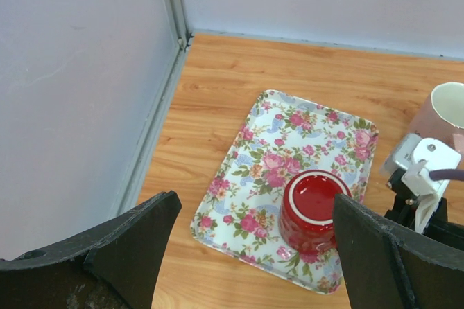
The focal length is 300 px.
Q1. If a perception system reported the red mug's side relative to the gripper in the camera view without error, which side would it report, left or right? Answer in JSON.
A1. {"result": "right"}

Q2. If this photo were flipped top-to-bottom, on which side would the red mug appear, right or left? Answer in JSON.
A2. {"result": "right"}

